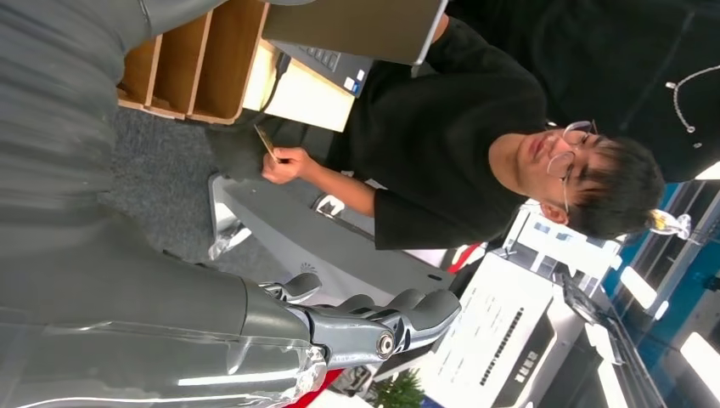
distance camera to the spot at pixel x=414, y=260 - 1.27 m
